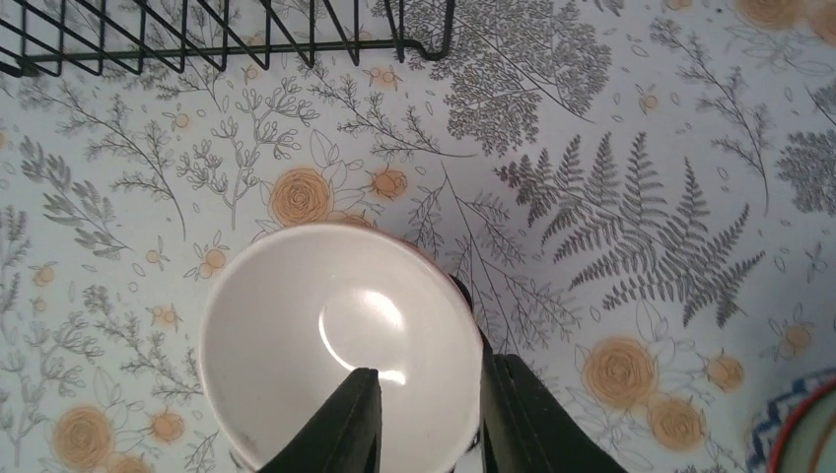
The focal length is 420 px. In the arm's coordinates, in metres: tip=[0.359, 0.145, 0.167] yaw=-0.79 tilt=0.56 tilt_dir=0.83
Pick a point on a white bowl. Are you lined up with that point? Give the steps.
White bowl: at (296, 325)
Where the gripper would land: (438, 341)
Error right in the image: about -0.071 m
Error up in the image: about 0.005 m
Image right, in the arm's axes = (cos(yaw), sin(yaw)) = (cos(-0.79), sin(-0.79)) = (0.704, -0.710)
Image up, in the arm's axes = (-sin(yaw), cos(yaw)) = (0.710, 0.704)
Move = error right * image right + error up * image up = -0.071 * (0.704, -0.710) + 0.005 * (0.710, 0.704) = (-0.046, 0.054) m
Target = tip + move = (0.359, 0.145) + (-0.046, 0.054) = (0.313, 0.199) m
Length of the move = sqrt((-0.046)^2 + 0.054^2) = 0.071 m
Lined up (within 0.02 m)? 0.071 >= 0.02, so no
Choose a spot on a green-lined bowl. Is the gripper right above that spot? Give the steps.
Green-lined bowl: at (812, 448)
Where the gripper would land: (438, 341)
Error right in the image: about 0.147 m
Error up in the image: about -0.042 m
Image right, in the arm's axes = (cos(yaw), sin(yaw)) = (cos(-0.79), sin(-0.79)) = (0.704, -0.710)
Image up, in the arm's axes = (-sin(yaw), cos(yaw)) = (0.710, 0.704)
Move = error right * image right + error up * image up = 0.147 * (0.704, -0.710) + (-0.042) * (0.710, 0.704) = (0.074, -0.134) m
Target = tip + move = (0.359, 0.145) + (0.074, -0.134) = (0.433, 0.011) m
Length of the move = sqrt(0.074^2 + (-0.134)^2) = 0.153 m
Lined up (within 0.02 m)? 0.153 >= 0.02, so no
